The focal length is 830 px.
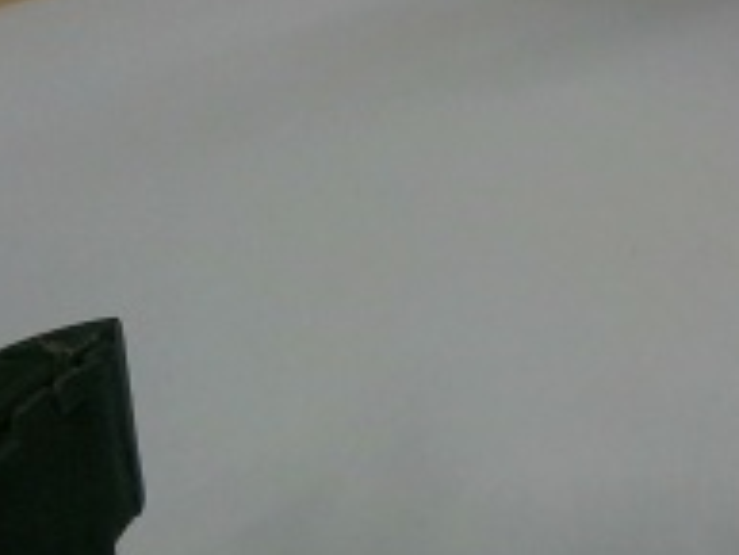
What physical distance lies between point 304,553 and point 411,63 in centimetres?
20.7

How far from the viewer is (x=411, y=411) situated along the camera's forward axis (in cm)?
20.0

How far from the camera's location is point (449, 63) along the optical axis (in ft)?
1.054

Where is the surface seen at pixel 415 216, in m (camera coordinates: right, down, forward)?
(0.015, -0.018, 0.254)

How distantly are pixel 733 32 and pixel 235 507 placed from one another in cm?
26.5

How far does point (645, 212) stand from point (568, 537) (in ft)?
0.374

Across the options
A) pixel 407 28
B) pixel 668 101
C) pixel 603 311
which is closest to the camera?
pixel 603 311

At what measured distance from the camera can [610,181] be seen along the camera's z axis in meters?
0.257

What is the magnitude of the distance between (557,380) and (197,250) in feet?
0.376

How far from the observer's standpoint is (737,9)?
1.095 ft

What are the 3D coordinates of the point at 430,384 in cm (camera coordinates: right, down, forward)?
(1.6, 2.7, 20.5)

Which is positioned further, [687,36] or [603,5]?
[603,5]

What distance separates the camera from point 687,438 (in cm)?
18.4

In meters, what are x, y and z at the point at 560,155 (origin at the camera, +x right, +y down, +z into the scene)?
(0.063, -0.040, 0.270)

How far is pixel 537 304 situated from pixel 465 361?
1.11 inches

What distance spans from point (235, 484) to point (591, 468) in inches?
3.17

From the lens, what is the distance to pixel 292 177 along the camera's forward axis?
276 millimetres

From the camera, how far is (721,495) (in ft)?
0.565

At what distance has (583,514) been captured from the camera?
173 mm

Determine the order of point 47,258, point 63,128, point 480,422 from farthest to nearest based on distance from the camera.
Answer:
point 63,128
point 47,258
point 480,422

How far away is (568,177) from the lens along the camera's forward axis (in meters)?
0.261

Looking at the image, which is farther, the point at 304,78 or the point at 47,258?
the point at 304,78

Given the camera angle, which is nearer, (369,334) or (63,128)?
(369,334)
